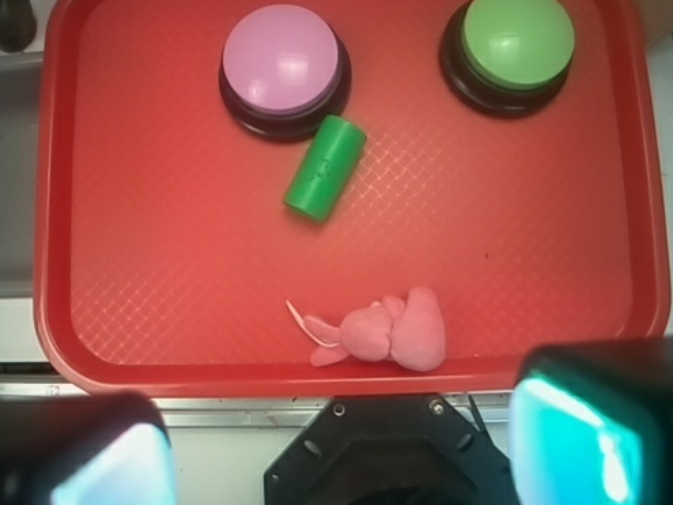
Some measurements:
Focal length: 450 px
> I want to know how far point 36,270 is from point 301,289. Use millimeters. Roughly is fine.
roughly 174 millimeters
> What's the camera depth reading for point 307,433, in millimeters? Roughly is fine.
roughly 272 millimeters
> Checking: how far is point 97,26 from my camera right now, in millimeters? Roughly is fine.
roughly 319 millimeters
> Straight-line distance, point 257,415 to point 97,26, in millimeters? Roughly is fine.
roughly 300 millimeters
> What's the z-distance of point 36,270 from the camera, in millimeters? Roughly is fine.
roughly 287 millimeters
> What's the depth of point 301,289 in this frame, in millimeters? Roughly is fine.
roughly 300 millimeters
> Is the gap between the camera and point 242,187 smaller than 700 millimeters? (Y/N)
Y
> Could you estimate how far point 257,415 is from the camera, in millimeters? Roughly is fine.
roughly 289 millimeters
